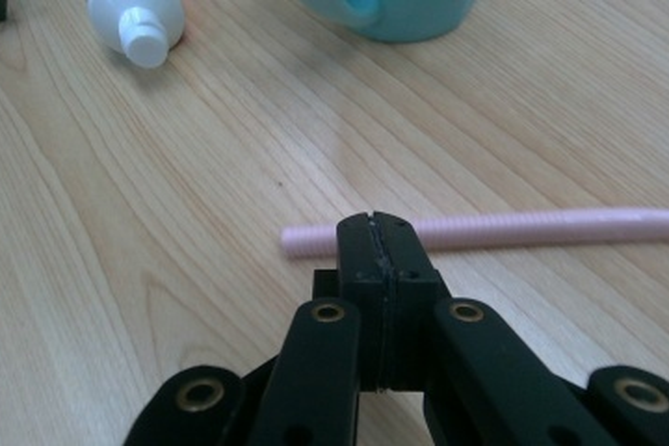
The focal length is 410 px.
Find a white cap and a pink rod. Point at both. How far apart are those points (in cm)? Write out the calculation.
White cap: at (144, 34), depth ≈ 15.6 cm
Pink rod: at (601, 225), depth ≈ 12.8 cm
Gap in the image plane ≈ 17.5 cm
Depth gap = 15.6 − 12.8 = 2.8 cm
Straight-line distance = √(gap in the image plane² + depth gap²) = √(17.5² + 2.8²) = 17.7 cm
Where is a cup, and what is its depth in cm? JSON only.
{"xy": [389, 21], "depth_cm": 16.1}
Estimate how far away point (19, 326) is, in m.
0.140
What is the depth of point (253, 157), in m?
0.157
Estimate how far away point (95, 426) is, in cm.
12.3
